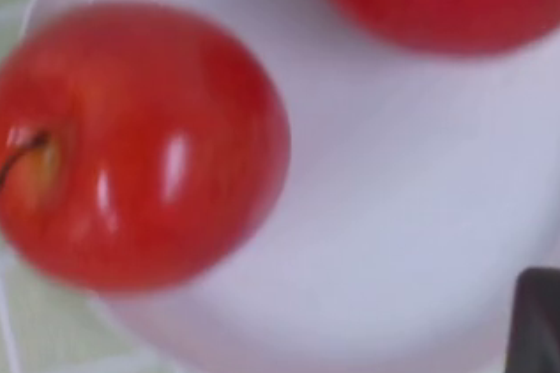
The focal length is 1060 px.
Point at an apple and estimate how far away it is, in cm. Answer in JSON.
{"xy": [133, 126], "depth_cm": 25.7}
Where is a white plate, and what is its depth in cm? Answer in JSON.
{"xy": [444, 175], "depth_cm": 32.5}
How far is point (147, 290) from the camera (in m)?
0.269
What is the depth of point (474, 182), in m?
0.323
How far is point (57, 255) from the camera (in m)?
0.267
